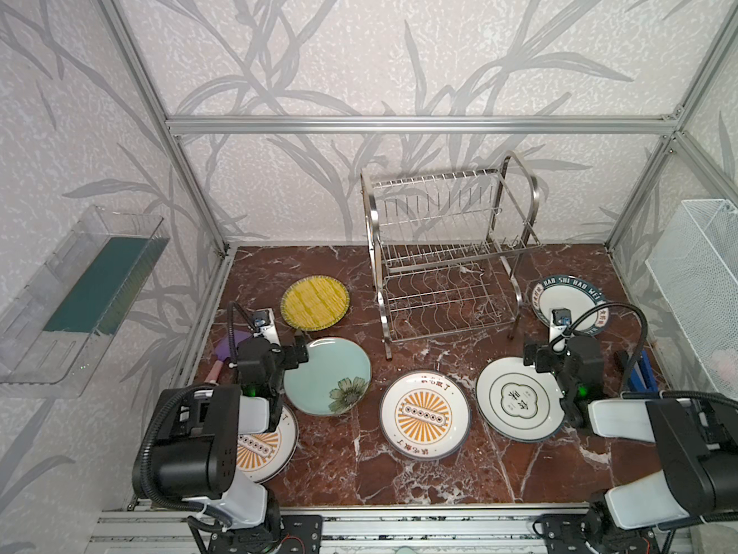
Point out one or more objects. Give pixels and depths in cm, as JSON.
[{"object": "stainless steel dish rack", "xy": [444, 261], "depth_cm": 75.9}]
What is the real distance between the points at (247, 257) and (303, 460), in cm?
62.9
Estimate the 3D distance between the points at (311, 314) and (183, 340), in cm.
34.7
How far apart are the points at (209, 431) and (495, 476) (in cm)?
58.2
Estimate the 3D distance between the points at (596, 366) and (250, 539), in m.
0.657
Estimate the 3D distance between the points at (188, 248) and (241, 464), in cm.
59.5
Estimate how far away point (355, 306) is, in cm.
109.9
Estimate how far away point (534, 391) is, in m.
0.933
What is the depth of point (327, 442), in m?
0.869
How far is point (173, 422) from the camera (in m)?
0.488
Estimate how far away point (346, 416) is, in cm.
90.4
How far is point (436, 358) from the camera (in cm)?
99.6
